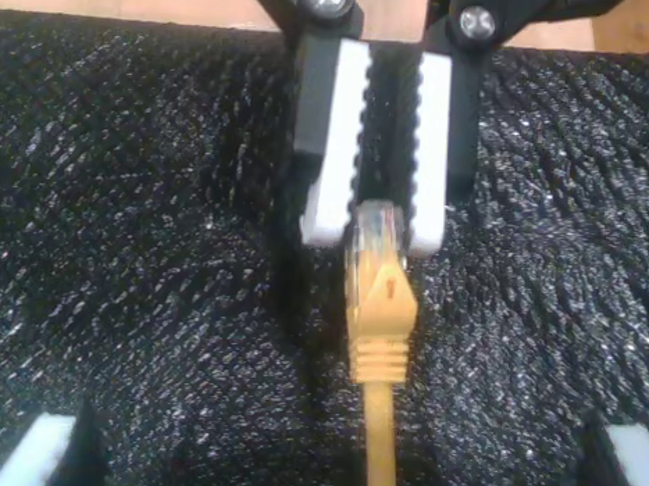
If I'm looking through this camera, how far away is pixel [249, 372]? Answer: The camera is 423 millimetres from pixel [249, 372].
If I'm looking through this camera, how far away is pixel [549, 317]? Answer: The camera is 435 millimetres from pixel [549, 317].
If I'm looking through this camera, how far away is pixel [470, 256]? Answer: The camera is 447 millimetres from pixel [470, 256].
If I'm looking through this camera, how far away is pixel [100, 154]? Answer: The camera is 468 millimetres from pixel [100, 154].
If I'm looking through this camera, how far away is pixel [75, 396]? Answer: The camera is 418 millimetres from pixel [75, 396].
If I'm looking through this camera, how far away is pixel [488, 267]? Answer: The camera is 445 millimetres from pixel [488, 267].
